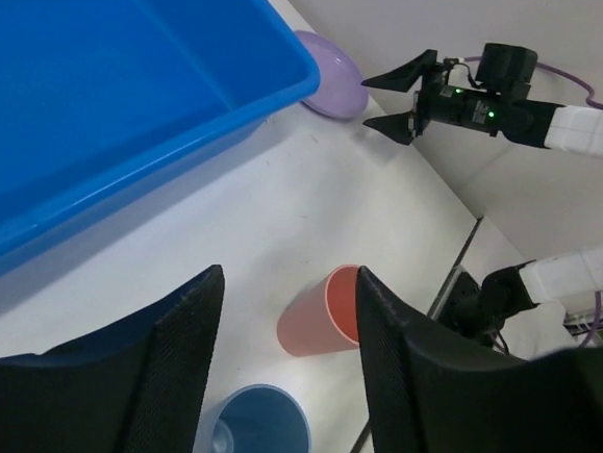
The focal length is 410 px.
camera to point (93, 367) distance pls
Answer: 6.1 cm.
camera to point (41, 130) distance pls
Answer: 44.7 cm.
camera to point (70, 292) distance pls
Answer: 39.7 cm.
